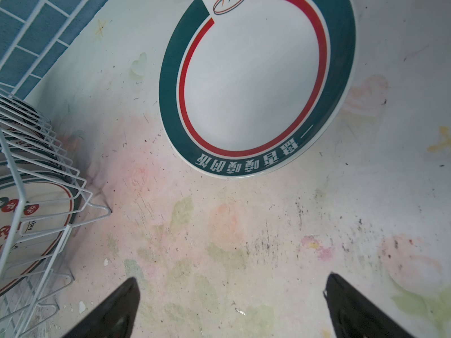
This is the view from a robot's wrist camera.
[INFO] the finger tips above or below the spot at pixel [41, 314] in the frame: Above.
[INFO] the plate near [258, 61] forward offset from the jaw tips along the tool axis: 17.7 cm.
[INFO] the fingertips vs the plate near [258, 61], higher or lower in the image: Lower.
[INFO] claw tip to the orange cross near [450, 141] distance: 18.6 cm.
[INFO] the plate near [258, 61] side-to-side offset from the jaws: 3.4 cm right.
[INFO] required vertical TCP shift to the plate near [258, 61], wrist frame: 10.0 cm up.
